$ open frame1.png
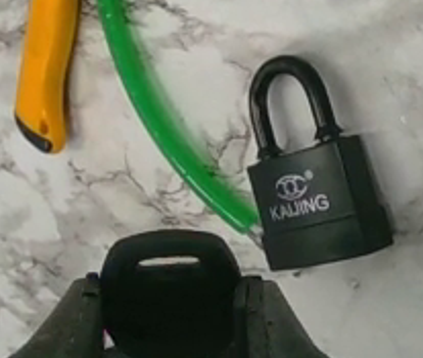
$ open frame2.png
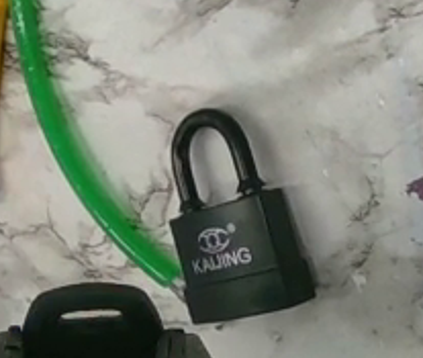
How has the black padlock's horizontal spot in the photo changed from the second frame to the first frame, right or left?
Right.
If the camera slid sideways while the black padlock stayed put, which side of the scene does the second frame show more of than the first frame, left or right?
Right.
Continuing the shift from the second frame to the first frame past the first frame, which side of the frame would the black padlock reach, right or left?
Right.
